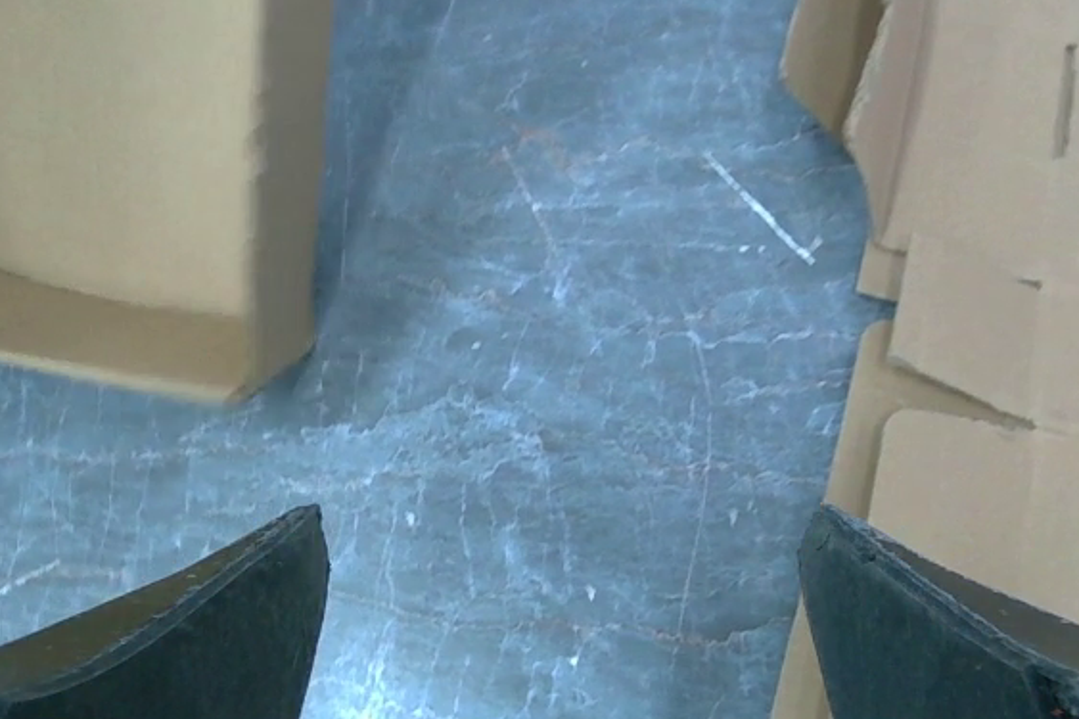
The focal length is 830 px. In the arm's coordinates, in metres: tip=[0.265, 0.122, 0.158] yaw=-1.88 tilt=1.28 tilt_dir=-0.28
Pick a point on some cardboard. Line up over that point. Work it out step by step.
Cardboard: at (41, 127)
Where the gripper would land: (614, 640)
Offset right in the picture ~ -0.211 m
Offset up in the picture ~ 0.185 m
Picture right, in the arm's axes = (cos(yaw), sin(yaw)) = (cos(-1.88), sin(-1.88)) = (-0.304, -0.953)
Picture up, in the arm's axes = (-sin(yaw), cos(yaw)) = (0.953, -0.304)
Move = offset right * picture right + offset up * picture up = -0.211 * (-0.304, -0.953) + 0.185 * (0.953, -0.304) = (0.240, 0.145) m
Goal = tip + move = (0.265, 0.122) + (0.240, 0.145) = (0.505, 0.267) m
Length of the move = sqrt(0.240**2 + 0.145**2) = 0.280 m
Already lined up (within 0.02 m)? 0.280 >= 0.02, so no
